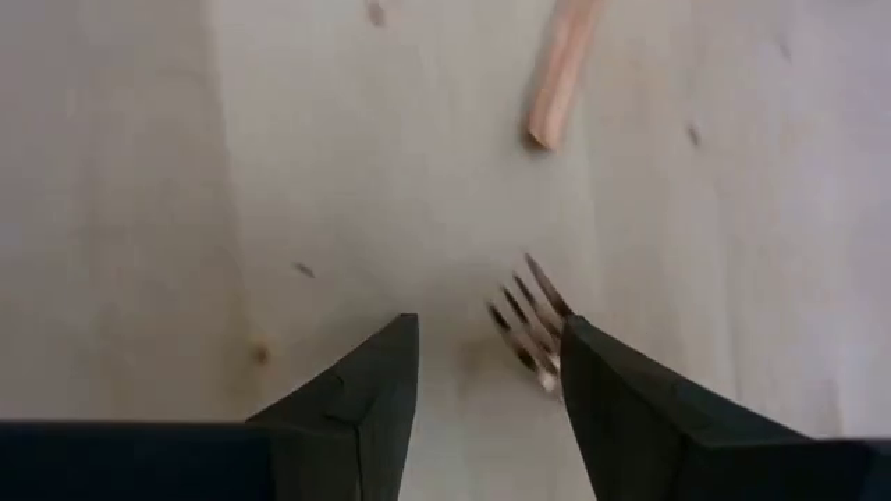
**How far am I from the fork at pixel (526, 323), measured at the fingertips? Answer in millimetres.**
13 mm

